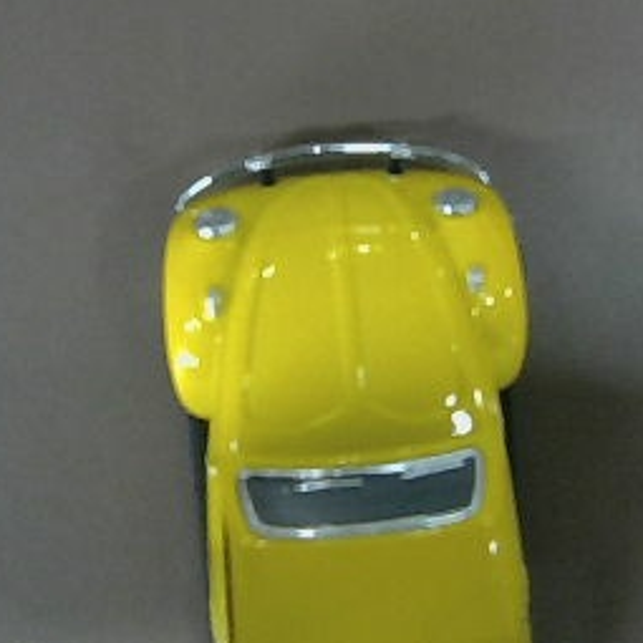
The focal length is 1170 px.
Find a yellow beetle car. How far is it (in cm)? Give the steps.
Location: (344, 288)
Endpoints: (209, 512), (513, 497)
Size in pixels = √((513 − 209)² + (512 − 497)²) = 304 px
True size ≈ 3.7 cm
Distance from the camera = focal length × true size / size in pixels = 1170 × 3.7 / 304 = 14.2 cm
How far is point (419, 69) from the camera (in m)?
0.168
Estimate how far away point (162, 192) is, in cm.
16.9
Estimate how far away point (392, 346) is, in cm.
14.0
